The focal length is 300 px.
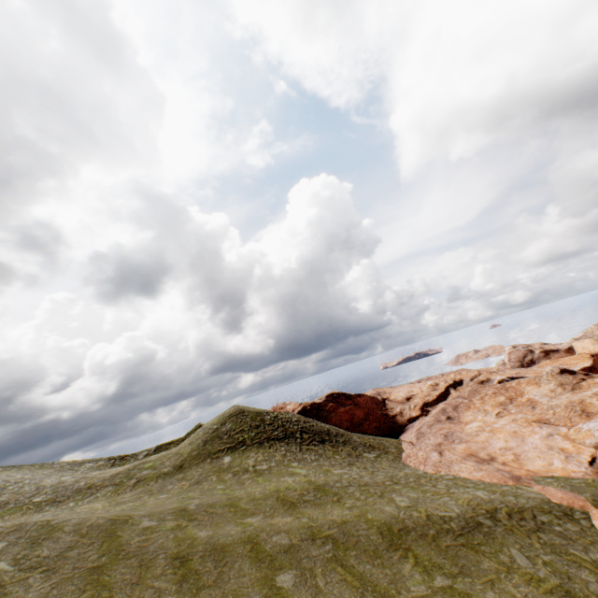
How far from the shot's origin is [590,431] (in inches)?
982

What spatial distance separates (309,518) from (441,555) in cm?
671

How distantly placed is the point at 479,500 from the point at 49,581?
2154 cm

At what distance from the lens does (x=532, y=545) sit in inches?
545

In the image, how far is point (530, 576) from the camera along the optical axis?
11836 millimetres

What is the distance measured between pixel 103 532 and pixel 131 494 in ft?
46.2

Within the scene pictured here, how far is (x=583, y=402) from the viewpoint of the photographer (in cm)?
2947

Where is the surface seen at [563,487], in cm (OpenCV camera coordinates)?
(1740, 1237, 1964)

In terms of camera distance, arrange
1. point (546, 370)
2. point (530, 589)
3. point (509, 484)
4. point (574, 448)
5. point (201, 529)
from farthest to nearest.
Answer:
point (546, 370) → point (574, 448) → point (509, 484) → point (201, 529) → point (530, 589)

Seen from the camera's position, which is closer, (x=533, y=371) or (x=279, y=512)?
(x=279, y=512)

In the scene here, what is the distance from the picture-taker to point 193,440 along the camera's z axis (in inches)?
1419

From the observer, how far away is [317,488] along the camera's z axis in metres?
21.7

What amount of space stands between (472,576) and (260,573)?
336 inches

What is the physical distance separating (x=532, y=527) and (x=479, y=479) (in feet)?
26.0

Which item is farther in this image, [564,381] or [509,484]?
[564,381]

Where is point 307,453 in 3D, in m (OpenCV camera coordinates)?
(0.95, 16.49, 31.89)

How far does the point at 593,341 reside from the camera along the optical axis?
65312 millimetres

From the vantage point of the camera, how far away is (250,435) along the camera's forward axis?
34.7m

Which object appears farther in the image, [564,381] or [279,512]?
[564,381]

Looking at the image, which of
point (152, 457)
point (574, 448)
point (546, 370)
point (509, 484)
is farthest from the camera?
point (546, 370)

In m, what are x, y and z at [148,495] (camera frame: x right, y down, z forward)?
(-13.11, 17.08, 25.97)

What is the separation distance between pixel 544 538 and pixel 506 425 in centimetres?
2076

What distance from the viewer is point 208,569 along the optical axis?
12.6m
